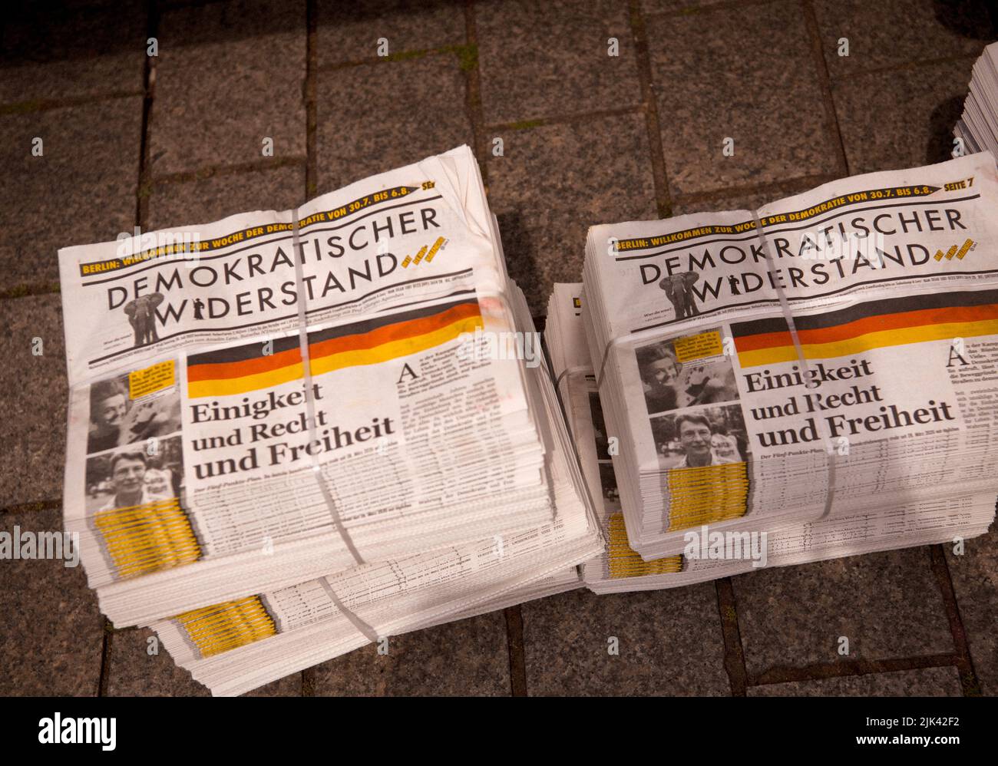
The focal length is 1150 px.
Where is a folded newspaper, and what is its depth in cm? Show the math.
Pixel: (306, 410)
Endpoints: (67, 458), (538, 370)
Span in the image = sqrt((538 - 67)^2 + (458 - 370)^2) = 479 px
Physical span: about 31.0 cm
Depth = focal length * physical span / span in the image = 1150 * 31.0 / 479 = 74.4 cm
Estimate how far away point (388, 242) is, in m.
0.78
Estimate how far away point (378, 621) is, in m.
0.81
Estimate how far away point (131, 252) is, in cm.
79.1
